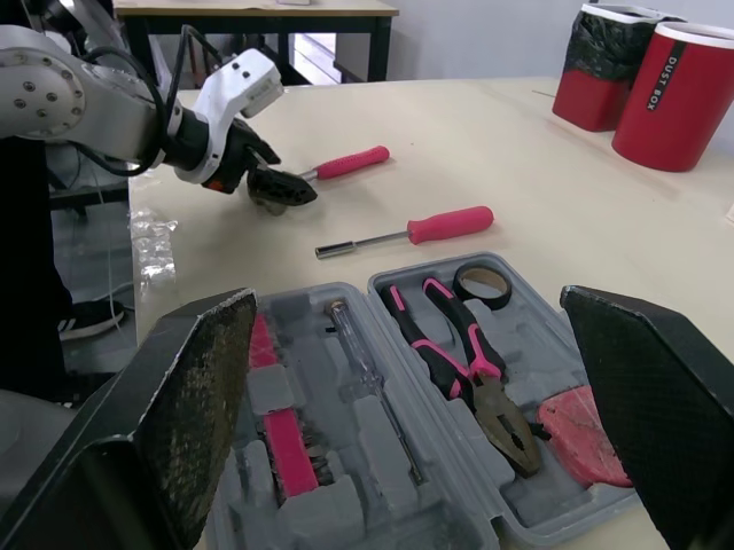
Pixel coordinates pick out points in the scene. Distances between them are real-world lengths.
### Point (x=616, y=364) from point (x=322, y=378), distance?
Approximately 20.9 centimeters.

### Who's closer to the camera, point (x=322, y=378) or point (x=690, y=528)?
Point (x=690, y=528).

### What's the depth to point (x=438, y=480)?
Approximately 22.3 centimeters.

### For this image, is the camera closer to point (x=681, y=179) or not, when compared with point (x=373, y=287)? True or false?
False.

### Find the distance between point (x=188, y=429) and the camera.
Approximately 6.6 centimeters.

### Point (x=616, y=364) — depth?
Approximately 8.0 centimeters.

